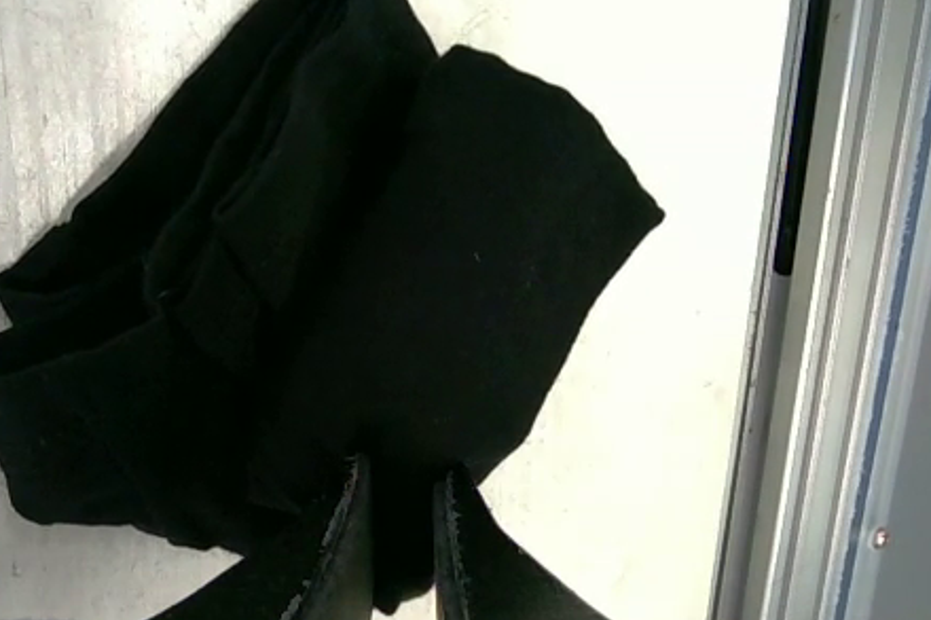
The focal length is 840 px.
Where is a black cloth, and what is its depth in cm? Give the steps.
Location: (354, 246)
Edge pixels: (140, 526), (493, 58)
Span in pixels = √((493 − 140)² + (526 − 58)²) = 586 px
True span ≈ 10.0 cm
Distance from the camera = focal length × true span / span in pixels = 840 × 10.0 / 586 = 14.3 cm
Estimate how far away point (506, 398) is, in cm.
13.7
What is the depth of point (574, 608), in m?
0.083
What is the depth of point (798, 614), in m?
0.343
